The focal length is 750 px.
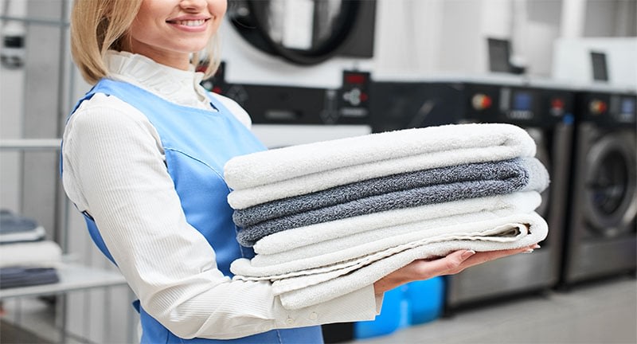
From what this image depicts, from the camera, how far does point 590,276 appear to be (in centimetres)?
408

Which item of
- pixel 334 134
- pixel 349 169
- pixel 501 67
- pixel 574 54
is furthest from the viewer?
pixel 574 54

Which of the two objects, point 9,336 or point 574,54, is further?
point 574,54

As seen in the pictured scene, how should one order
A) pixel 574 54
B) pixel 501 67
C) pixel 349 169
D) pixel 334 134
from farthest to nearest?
1. pixel 574 54
2. pixel 501 67
3. pixel 334 134
4. pixel 349 169

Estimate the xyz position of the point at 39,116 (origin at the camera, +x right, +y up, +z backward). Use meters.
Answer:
(-1.00, 0.20, -2.68)

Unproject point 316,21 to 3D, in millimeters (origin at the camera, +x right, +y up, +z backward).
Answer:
(-7, 521, -2588)

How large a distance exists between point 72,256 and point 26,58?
765 mm

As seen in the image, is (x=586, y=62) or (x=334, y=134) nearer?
(x=334, y=134)

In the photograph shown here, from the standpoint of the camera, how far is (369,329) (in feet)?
9.87

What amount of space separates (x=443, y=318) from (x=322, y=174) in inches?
102

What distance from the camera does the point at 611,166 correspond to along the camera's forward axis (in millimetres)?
4184

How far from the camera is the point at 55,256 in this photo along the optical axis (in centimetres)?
216

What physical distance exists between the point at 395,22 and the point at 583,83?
1.07 metres

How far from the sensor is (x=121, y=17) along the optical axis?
1010 millimetres

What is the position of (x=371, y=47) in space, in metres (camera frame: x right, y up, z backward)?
(0.19, 0.46, -2.73)

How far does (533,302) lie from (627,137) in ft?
3.71

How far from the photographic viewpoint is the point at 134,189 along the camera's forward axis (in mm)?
913

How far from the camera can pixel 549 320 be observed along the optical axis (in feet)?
11.3

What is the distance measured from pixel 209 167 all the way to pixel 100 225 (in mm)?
174

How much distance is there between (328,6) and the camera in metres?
2.63

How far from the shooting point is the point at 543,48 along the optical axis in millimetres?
5258

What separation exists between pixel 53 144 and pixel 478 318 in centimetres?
215

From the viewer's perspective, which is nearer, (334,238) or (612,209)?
(334,238)
